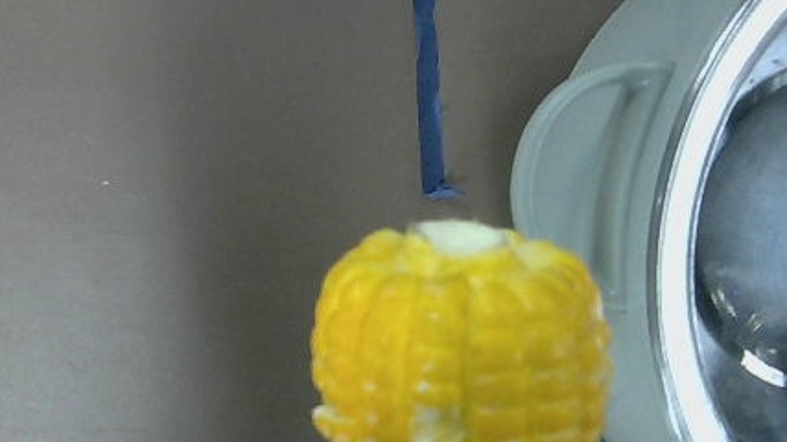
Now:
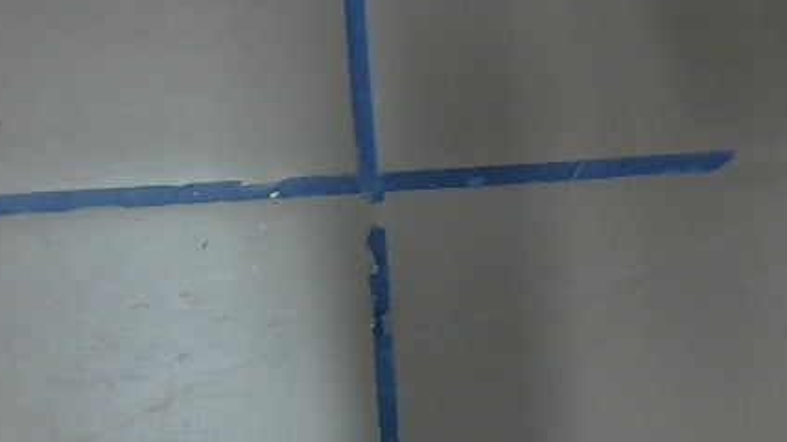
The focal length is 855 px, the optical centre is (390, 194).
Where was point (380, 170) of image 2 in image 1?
out of view
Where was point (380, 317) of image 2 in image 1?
out of view
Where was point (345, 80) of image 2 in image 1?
out of view
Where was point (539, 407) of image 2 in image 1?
out of view
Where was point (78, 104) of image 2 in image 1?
out of view
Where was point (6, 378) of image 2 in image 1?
out of view
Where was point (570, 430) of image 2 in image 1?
out of view
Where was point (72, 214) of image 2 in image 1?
out of view
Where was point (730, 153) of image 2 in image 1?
out of view
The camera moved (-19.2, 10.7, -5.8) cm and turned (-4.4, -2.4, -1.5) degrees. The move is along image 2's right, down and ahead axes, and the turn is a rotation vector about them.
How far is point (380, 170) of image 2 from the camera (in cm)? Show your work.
Same point in image 1: out of view, so can't triangulate
Depth: about 42.2 cm
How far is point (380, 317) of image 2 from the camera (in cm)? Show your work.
Same point in image 1: out of view, so can't triangulate
Depth: about 43.3 cm
